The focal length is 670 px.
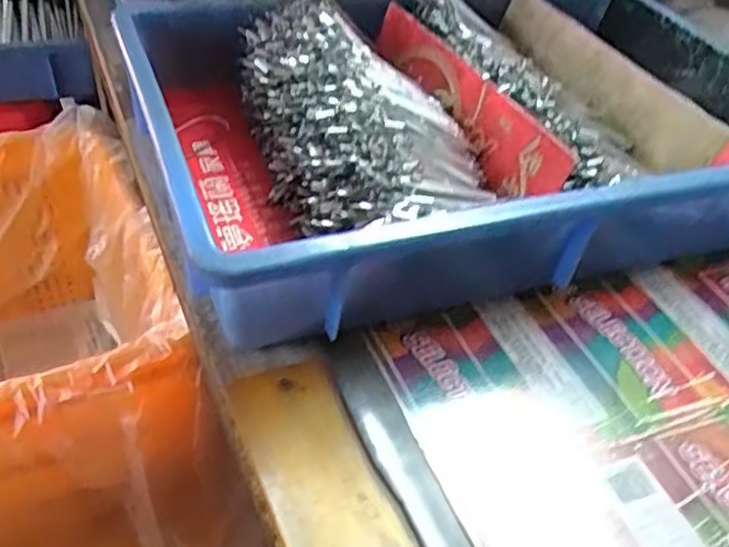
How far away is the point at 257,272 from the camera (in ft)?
0.987

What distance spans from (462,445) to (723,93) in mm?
357

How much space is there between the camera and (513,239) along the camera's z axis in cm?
36.9

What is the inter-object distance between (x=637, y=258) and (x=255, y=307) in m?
0.257

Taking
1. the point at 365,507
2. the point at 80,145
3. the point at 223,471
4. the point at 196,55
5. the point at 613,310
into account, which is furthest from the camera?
the point at 80,145

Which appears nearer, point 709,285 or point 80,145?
point 709,285

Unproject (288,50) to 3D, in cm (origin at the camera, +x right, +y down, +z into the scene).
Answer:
(-5.2, -14.7, 46.1)

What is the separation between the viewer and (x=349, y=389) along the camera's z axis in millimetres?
347

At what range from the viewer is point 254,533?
23.18 inches

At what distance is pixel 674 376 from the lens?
0.384 metres

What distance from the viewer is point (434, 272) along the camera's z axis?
0.365 m

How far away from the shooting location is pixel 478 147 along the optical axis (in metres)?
0.447

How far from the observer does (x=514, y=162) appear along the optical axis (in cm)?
42.3

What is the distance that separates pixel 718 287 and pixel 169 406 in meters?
0.405

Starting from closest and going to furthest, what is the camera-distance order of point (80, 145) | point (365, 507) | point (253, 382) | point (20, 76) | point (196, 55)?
point (365, 507), point (253, 382), point (196, 55), point (80, 145), point (20, 76)

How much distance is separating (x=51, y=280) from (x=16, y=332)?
3.58 inches

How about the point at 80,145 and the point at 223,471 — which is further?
the point at 80,145

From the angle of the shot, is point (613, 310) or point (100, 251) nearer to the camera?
point (613, 310)

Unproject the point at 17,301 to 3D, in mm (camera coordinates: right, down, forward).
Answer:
(-426, 34, 795)

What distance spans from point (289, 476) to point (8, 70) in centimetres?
66.2

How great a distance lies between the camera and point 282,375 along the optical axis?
0.351 metres

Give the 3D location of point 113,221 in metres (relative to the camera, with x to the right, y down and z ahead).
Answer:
(-0.247, -0.051, 0.652)

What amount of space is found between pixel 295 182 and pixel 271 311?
0.123 m
